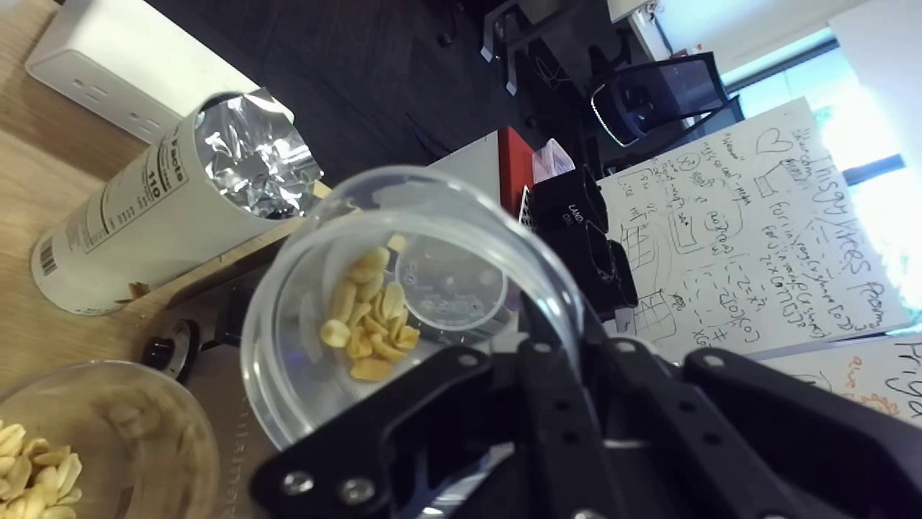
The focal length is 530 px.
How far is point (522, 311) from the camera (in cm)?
16.0
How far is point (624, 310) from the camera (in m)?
1.676
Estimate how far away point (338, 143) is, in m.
1.899
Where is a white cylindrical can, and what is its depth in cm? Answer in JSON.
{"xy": [158, 222], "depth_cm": 25.7}
